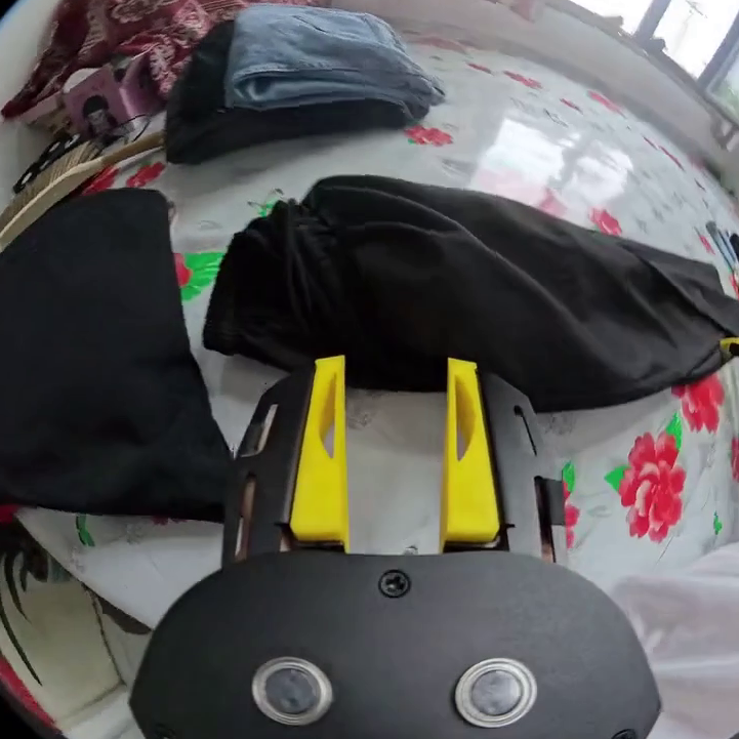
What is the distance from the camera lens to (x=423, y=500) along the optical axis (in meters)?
0.17

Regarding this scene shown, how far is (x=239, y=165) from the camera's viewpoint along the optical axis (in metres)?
0.26

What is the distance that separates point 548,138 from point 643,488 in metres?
0.52

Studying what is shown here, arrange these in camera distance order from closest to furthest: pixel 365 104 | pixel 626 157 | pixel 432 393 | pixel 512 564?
pixel 512 564
pixel 432 393
pixel 365 104
pixel 626 157

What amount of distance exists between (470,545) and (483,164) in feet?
1.24

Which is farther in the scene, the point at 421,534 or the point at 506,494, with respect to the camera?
the point at 421,534

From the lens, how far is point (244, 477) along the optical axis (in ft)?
0.25

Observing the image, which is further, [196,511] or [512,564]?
[196,511]

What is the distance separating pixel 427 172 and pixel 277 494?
32.2cm

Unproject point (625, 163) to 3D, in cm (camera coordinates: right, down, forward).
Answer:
(51.2, -42.3, 34.0)

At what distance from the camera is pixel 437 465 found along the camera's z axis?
173 millimetres

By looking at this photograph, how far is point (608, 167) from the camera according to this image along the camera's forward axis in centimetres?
31.9

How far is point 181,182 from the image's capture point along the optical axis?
0.26 m

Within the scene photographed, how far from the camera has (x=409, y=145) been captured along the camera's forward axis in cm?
28.2

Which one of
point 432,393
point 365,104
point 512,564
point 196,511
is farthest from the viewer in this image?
point 365,104

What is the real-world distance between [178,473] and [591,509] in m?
0.27

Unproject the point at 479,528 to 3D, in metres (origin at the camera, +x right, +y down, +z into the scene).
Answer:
(0.025, 0.038, 0.060)

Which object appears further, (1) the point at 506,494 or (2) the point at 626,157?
(2) the point at 626,157

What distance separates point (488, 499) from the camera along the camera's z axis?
0.07 m

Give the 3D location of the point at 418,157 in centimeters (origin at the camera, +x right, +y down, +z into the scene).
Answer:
(5.1, -24.2, 27.3)

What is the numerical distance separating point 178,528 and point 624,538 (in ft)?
1.09

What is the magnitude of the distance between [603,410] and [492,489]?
0.615 ft

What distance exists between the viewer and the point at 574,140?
1.107 ft
